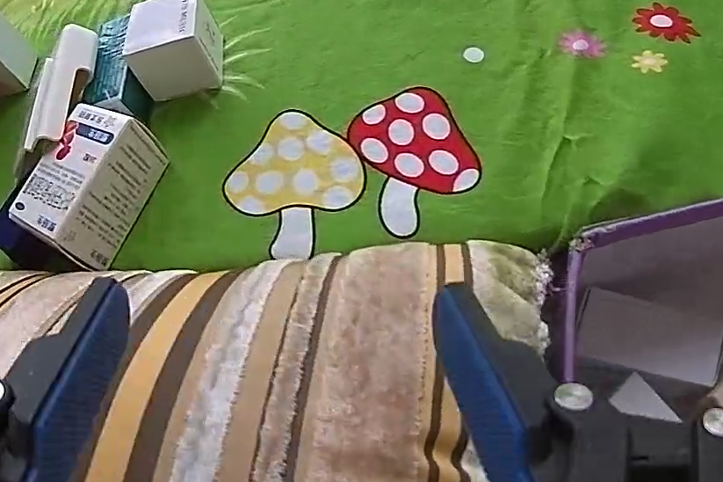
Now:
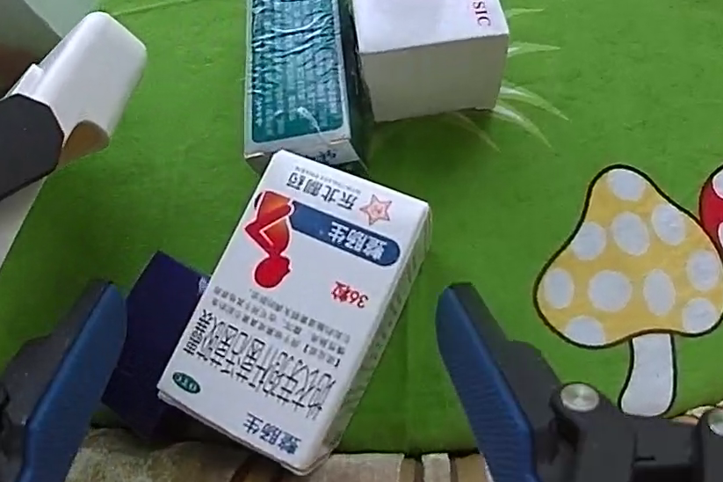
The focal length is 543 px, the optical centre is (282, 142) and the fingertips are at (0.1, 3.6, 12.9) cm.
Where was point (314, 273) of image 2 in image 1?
[78, 151]
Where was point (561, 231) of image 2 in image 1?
[246, 150]
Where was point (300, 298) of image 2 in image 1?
[70, 162]
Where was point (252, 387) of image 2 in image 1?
[44, 203]
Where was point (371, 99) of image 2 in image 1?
[143, 84]
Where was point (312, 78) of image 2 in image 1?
[111, 74]
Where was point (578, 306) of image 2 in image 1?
[248, 191]
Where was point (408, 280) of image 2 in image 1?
[136, 165]
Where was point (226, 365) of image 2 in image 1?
[36, 195]
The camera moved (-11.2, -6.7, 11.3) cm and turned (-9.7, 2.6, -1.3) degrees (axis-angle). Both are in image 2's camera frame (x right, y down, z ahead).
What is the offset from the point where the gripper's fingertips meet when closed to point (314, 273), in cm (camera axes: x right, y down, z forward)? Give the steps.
Same point in image 1: (78, 151)
Lens distortion: small
With the camera's turn undone = (78, 151) rotated by (9.7, -2.6, 1.3) degrees = (47, 53)
Parallax in x = 47 - 314 = -267 px
Pixels from centre = 47 - 282 = -235 px
Depth = (focal length × move right - pixels from centre × move ahead) / parallax = (543 × (-11.2) - (-235) × 11.3) / (-267) = (-6081.6 - (-2655.5)) / (-267) = -3426.1 / (-267) = 12.8 cm
Right of the camera = (x - centre x) × depth / focal length = (314 - 282) × 12.8 / 543 = 0.8 cm
Down from the camera = (y - centre y) × depth / focal length = (273 - 142) × 12.8 / 543 = 3.1 cm
Offset = (right, down, depth) - fingertips = (0.8, 3.1, 12.8) - (0.1, 3.6, 12.9) = (0.7, -0.5, -0.1) cm
Would closing now pinch that exact spot? yes
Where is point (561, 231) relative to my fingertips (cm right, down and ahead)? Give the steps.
Same point in image 1: (246, 150)
Lens distortion: too large to triangulate
Estimated depth ≈ 14.4 cm
Right of the camera ≈ 8.3 cm
Down from the camera ≈ 2.6 cm
Offset = (right, down, depth) - fingertips = (8.3, 2.6, 14.4) - (0.1, 3.6, 12.9) = (8.2, -1.0, 1.5) cm
Would closing now pinch that exact spot? no
